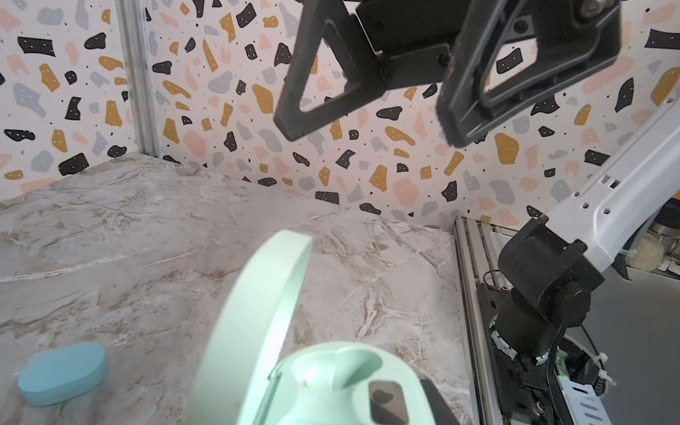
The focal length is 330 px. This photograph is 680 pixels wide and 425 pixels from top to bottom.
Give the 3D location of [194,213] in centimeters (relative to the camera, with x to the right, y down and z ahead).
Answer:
(-24.8, 0.2, 55.9)

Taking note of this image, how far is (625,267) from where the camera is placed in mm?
625

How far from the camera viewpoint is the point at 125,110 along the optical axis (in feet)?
2.319

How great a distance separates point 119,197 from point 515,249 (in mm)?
614

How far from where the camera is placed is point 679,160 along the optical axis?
0.293 m

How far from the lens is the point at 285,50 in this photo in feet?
2.063

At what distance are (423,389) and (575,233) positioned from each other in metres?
0.326

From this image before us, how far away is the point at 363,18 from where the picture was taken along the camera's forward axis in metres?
0.185

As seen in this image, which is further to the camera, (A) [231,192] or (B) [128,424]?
(A) [231,192]

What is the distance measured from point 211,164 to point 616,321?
0.825 m

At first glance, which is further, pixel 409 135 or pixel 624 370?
pixel 409 135

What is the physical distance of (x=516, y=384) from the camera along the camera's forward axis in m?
0.356

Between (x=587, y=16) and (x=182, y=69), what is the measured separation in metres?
0.750

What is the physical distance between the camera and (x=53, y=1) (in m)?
0.528

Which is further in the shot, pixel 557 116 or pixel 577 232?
pixel 557 116

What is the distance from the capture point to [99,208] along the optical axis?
0.527 metres

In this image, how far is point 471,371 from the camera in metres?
0.374

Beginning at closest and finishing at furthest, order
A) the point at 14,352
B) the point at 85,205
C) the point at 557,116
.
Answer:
the point at 14,352 < the point at 85,205 < the point at 557,116

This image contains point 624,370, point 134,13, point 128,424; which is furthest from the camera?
point 134,13

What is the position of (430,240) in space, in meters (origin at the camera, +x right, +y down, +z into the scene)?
(0.169, 0.050, 0.604)

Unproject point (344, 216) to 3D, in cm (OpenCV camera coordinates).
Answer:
(0.9, 0.9, 62.6)

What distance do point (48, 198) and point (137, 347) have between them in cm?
36.5

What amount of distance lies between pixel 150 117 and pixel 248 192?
31.2 cm
